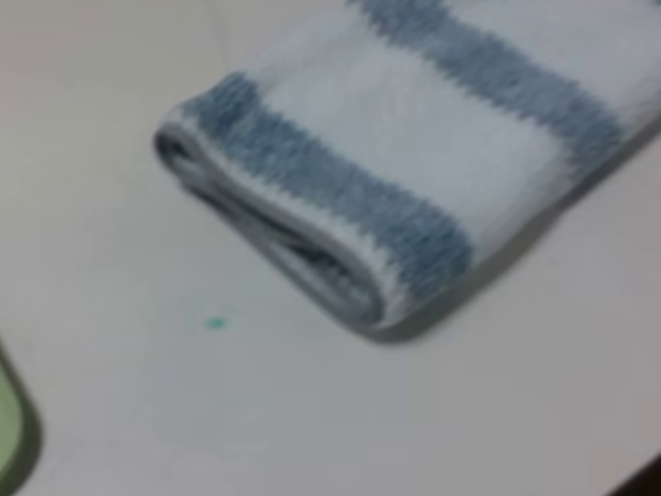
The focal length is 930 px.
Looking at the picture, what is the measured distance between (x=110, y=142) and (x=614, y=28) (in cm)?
28.9

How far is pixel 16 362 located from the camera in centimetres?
41.4

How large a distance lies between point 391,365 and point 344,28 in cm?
19.7

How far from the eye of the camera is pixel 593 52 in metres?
0.53

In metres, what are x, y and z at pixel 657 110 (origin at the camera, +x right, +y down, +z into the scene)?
(0.177, -0.074, 0.524)

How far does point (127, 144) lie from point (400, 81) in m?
0.15

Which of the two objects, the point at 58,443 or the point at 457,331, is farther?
the point at 457,331

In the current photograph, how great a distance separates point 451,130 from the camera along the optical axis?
48.1 centimetres

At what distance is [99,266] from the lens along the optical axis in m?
0.45

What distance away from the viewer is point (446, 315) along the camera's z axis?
45.9 centimetres

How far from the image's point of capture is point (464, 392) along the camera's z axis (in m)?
0.43

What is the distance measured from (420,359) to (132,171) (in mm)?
184

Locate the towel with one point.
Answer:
(454, 103)

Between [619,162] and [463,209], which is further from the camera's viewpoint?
[619,162]

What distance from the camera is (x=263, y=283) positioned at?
0.46m

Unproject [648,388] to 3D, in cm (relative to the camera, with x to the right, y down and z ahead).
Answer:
(14.7, 6.6, 44.6)

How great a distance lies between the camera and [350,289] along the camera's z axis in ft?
1.45

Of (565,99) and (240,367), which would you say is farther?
(565,99)
